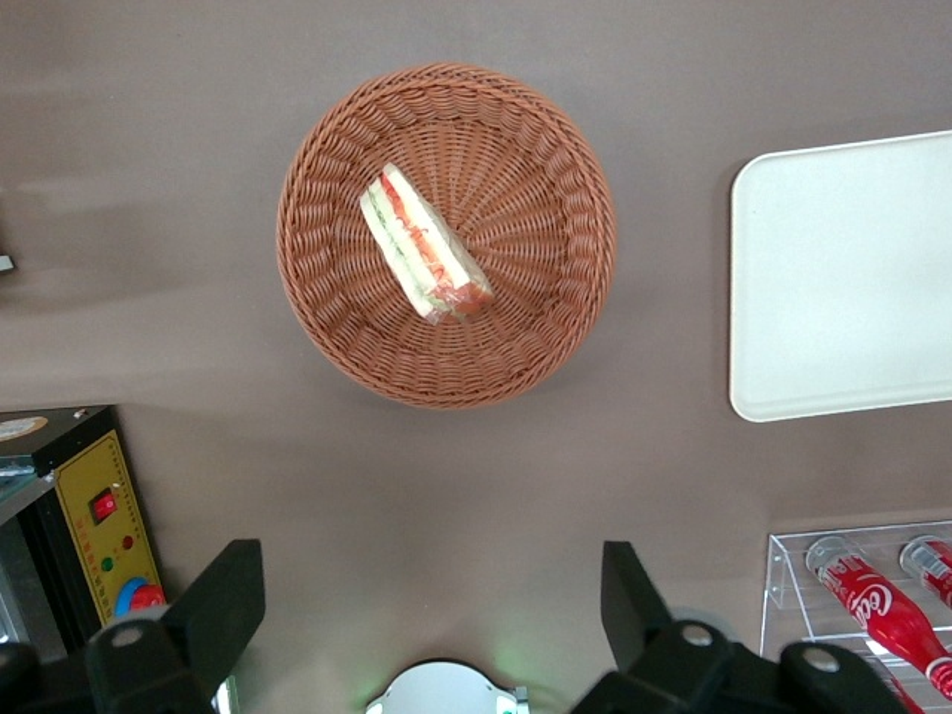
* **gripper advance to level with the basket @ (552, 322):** 39.3 cm
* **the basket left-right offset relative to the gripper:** 8.3 cm to the right
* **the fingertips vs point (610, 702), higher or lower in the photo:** Higher
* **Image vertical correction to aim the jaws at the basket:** Up
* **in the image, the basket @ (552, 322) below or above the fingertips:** Above
